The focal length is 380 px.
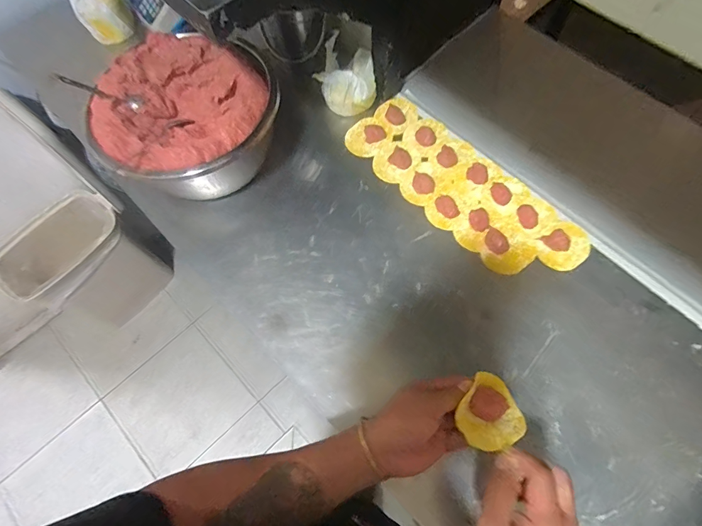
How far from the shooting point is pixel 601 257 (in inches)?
23.12

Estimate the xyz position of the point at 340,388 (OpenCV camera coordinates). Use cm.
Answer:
(-1.5, 18.4, 54.8)

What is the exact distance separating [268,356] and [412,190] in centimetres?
36.0

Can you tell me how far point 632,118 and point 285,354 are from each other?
0.763m

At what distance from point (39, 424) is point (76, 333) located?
393 millimetres

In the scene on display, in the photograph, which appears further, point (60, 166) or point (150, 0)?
point (60, 166)

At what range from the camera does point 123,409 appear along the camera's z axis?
128.7 centimetres

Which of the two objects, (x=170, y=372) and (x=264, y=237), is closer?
(x=264, y=237)

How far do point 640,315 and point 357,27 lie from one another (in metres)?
0.634

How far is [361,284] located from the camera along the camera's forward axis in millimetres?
592

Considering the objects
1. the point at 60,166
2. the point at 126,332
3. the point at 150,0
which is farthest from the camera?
the point at 126,332

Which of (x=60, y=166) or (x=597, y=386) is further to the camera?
(x=60, y=166)

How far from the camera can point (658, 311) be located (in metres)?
0.549

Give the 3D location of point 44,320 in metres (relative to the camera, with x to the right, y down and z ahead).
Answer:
(-1.061, 0.205, 1.345)

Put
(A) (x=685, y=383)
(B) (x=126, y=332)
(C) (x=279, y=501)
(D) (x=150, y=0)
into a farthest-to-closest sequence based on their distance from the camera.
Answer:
(B) (x=126, y=332) > (D) (x=150, y=0) > (A) (x=685, y=383) > (C) (x=279, y=501)

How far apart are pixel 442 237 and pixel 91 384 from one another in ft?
4.849

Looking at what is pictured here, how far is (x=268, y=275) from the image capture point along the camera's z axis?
1.954 feet

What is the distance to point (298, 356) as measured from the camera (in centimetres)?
55.0

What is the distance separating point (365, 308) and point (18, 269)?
1156 millimetres

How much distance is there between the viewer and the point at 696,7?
1.236 feet

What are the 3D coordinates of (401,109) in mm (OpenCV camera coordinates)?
(95, -281, 723)

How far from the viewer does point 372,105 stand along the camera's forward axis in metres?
0.726

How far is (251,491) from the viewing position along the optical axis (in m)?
0.355
